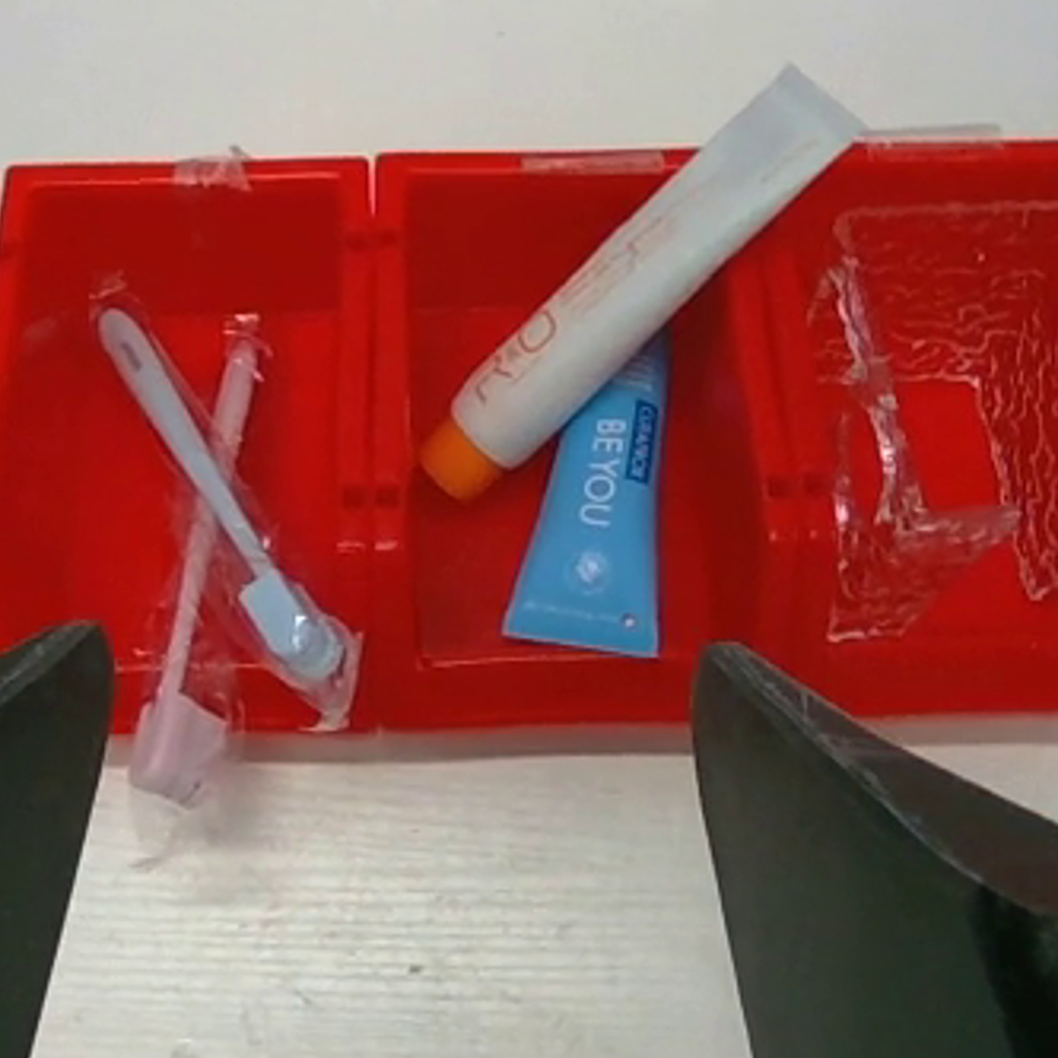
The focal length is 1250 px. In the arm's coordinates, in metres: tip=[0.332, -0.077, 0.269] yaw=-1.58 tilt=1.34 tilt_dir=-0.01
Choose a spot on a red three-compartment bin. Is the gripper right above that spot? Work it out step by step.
Red three-compartment bin: pixel (4, 576)
Going straight down, the gripper lands at: (430, 945)
Gap right in the image ≈ -0.126 m
Gap up in the image ≈ 0.095 m
Image right, in the arm's axes = (cos(yaw), sin(yaw)) = (cos(-1.58), sin(-1.58)) = (-0.009, -1.000)
Image up, in the arm's axes = (-sin(yaw), cos(yaw)) = (1.000, -0.009)
Move = gap right × image right + gap up × image up = -0.126 × (-0.009, -1.000) + 0.095 × (1.000, -0.009) = (0.096, 0.125) m
Goal = tip + move = (0.332, -0.077) + (0.096, 0.125) = (0.428, 0.048) m
Length of the move = √(0.096² + 0.125²) = 0.158 m
Lined up (within 0.02 m)? 0.158 ≥ 0.02, so no
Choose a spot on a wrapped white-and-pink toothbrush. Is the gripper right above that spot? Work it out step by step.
Wrapped white-and-pink toothbrush: pixel (204, 513)
Going straight down, the gripper lands at: (430, 945)
Gap right in the image ≈ -0.072 m
Gap up in the image ≈ 0.124 m
Image right, in the arm's axes = (cos(yaw), sin(yaw)) = (cos(-1.58), sin(-1.58)) = (-0.009, -1.000)
Image up, in the arm's axes = (-sin(yaw), cos(yaw)) = (1.000, -0.009)
Move = gap right × image right + gap up × image up = -0.072 × (-0.009, -1.000) + 0.124 × (1.000, -0.009) = (0.125, 0.071) m
Goal = tip + move = (0.332, -0.077) + (0.125, 0.071) = (0.457, -0.006) m
Length of the move = √(0.125² + 0.071²) = 0.144 m
Lined up (within 0.02 m)? 0.144 ≥ 0.02, so no
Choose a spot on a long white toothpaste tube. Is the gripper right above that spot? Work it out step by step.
Long white toothpaste tube: pixel (652, 268)
Going straight down, the gripper lands at: (430, 945)
Gap right in the image ≈ 0.067 m
Gap up in the image ≈ 0.188 m
Image right, in the arm's axes = (cos(yaw), sin(yaw)) = (cos(-1.58), sin(-1.58)) = (-0.009, -1.000)
Image up, in the arm's axes = (-sin(yaw), cos(yaw)) = (1.000, -0.009)
Move = gap right × image right + gap up × image up = 0.067 × (-0.009, -1.000) + 0.188 × (1.000, -0.009) = (0.187, -0.069) m
Goal = tip + move = (0.332, -0.077) + (0.187, -0.069) = (0.519, -0.146) m
Length of the move = √(0.187² + (-0.069)²) = 0.199 m
Lined up (within 0.02 m)? 0.199 ≥ 0.02, so no
